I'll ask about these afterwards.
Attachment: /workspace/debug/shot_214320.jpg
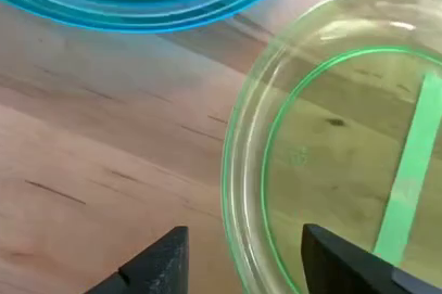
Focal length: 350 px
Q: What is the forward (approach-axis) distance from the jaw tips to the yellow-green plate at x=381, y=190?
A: 0.031m.
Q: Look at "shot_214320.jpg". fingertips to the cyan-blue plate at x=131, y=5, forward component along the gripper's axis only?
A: 0.041m.
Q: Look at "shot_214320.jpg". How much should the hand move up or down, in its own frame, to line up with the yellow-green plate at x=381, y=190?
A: 0.003m up.
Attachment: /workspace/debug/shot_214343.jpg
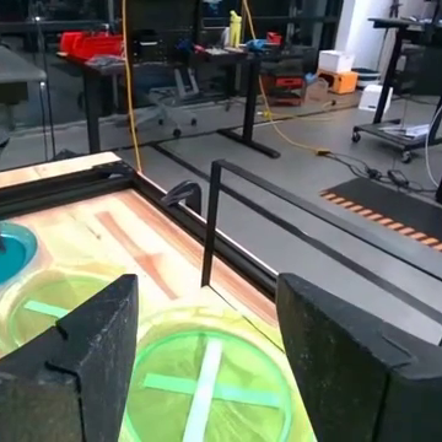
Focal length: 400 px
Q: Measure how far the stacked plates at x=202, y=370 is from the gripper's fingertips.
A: 0.229m.
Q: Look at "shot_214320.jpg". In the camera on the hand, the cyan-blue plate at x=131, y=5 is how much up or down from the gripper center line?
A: 0.069m up.
